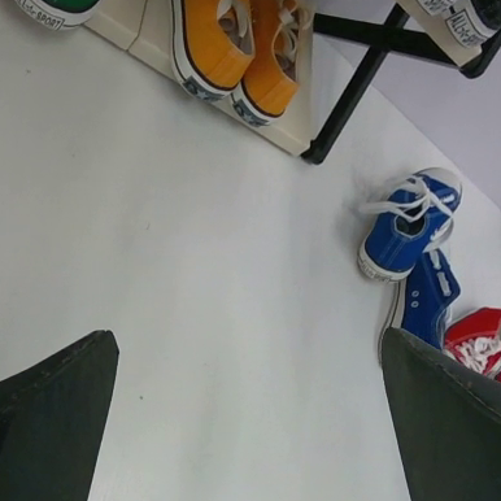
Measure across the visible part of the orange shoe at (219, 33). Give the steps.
Physical size: about 7.4 cm
Edges: (173, 33), (251, 33)
Apparent size = 251 - 173 = 78 px
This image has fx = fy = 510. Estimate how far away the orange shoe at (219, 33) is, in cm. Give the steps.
Distance = focal length * physical size / apparent size = 510 * 7.4 / 78 = 48.4 cm
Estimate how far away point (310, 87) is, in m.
0.633
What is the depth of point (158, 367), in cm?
42.5
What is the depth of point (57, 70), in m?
0.433
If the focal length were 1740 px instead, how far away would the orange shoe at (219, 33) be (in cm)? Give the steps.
Distance = focal length * physical size / apparent size = 1740 * 7.4 / 78 = 165.1 cm
